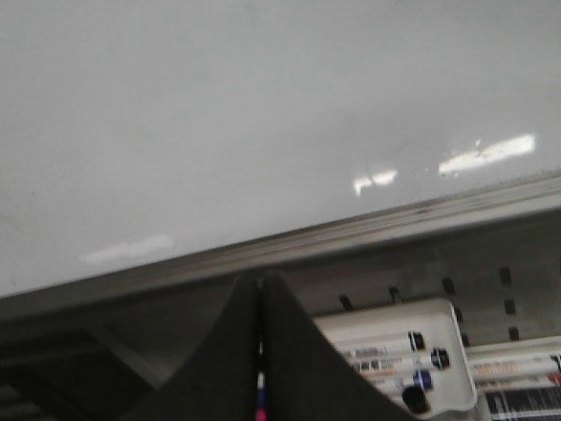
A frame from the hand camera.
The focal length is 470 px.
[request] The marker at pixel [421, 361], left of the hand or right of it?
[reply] right
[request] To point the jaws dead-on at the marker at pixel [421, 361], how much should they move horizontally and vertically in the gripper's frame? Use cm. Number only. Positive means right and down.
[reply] 12.5, 18.0
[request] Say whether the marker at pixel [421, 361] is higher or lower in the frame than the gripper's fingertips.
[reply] lower
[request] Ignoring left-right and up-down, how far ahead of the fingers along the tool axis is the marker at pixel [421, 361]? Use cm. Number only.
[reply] 18.4
